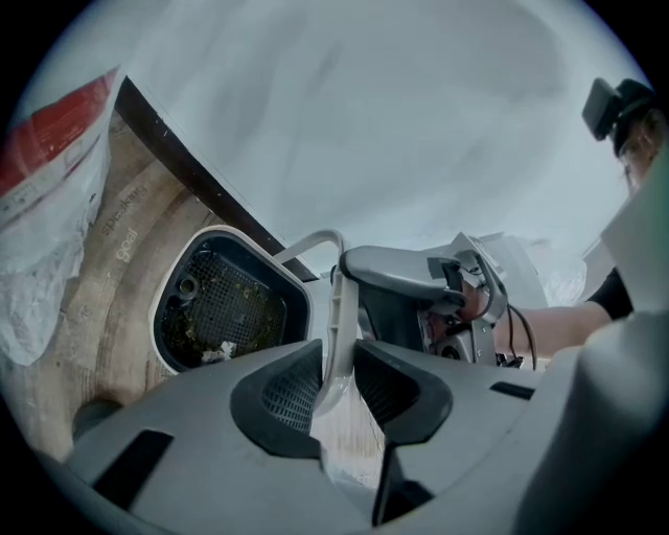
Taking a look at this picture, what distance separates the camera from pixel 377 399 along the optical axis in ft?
0.236

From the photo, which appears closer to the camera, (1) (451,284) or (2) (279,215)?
(1) (451,284)

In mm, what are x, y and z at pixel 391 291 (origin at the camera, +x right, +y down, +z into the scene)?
(41, 17, 112)

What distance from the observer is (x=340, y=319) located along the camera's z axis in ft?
0.338

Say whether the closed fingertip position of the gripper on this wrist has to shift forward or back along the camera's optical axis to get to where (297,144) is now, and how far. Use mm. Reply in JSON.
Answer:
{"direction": "forward", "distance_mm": 113}

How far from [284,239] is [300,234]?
50 millimetres

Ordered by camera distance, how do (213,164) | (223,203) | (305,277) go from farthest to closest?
(305,277) → (223,203) → (213,164)

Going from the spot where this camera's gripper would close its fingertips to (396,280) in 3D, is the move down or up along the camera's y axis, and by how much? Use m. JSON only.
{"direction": "up", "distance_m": 0.044}

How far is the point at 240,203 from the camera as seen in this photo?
30.5 centimetres

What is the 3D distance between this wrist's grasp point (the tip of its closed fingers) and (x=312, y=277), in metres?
0.481

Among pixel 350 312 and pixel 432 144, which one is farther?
pixel 432 144

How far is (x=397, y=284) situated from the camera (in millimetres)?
107

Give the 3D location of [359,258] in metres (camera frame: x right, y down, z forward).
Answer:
(0.017, -0.006, 0.112)

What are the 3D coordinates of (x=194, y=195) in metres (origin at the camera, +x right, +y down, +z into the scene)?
(-0.311, -0.159, 0.261)

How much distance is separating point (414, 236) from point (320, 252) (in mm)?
284

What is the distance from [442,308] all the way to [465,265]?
46 mm

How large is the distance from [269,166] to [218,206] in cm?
15.8

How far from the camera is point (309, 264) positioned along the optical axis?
0.530m

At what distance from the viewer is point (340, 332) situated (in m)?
0.099

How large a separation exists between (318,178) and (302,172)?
3.2 cm

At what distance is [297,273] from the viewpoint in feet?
1.810

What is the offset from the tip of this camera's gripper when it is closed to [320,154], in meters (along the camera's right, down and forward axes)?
(-0.035, -0.252, 0.130)

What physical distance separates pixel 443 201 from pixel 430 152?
0.446ft

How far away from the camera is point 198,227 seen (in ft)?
0.888

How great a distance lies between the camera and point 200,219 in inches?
10.85

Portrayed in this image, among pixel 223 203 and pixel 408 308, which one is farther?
pixel 223 203

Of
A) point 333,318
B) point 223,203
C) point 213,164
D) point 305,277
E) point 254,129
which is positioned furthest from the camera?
point 305,277
